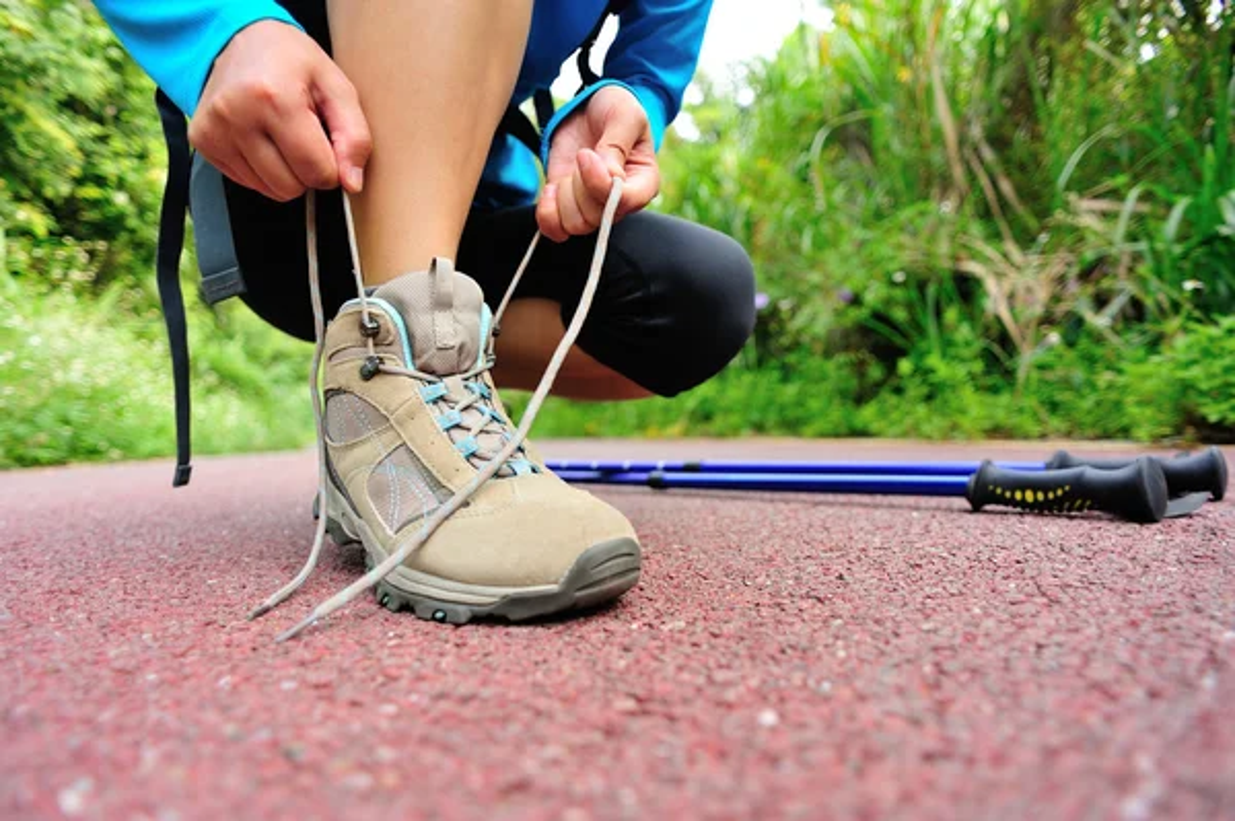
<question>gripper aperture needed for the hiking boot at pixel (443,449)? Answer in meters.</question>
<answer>Approximately 0.099 meters</answer>
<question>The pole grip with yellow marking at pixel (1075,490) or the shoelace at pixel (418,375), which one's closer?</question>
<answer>The shoelace</answer>
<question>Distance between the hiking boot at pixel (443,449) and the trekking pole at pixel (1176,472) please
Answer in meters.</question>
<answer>Approximately 0.485 meters</answer>
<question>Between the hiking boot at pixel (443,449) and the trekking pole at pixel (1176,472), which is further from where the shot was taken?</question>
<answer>The trekking pole</answer>
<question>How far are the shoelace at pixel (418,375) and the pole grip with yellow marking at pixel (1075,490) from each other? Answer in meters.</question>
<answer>Approximately 0.404 meters</answer>
